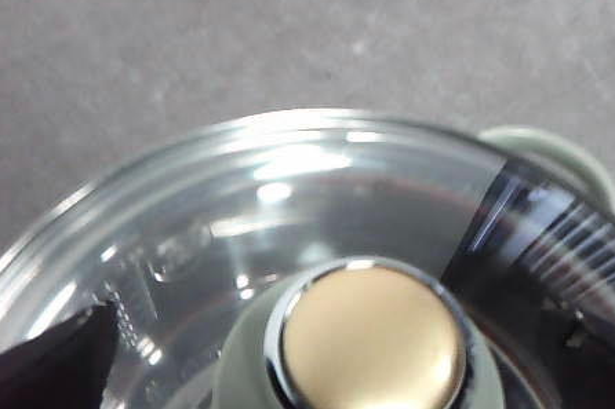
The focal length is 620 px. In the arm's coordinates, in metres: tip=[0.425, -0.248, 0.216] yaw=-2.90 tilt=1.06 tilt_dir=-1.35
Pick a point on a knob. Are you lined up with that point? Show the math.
Knob: pixel (361, 389)
Spot straight below the gripper: (329, 334)
Gap right in the image ≈ 0.007 m
Gap up in the image ≈ -0.012 m
Image right, in the arm's axes = (cos(yaw), sin(yaw)) = (cos(-2.90), sin(-2.90)) = (-0.971, -0.239)
Image up, in the arm's axes = (-sin(yaw), cos(yaw)) = (0.239, -0.971)
Move = gap right * image right + gap up * image up = 0.007 * (-0.971, -0.239) + (-0.012) * (0.239, -0.971) = (-0.010, 0.010) m
Goal = tip + move = (0.425, -0.248) + (-0.010, 0.010) = (0.415, -0.238) m
Distance to move = sqrt((-0.010)^2 + 0.010^2) = 0.014 m
Lined up (within 0.02 m)? 0.014 < 0.02, so yes
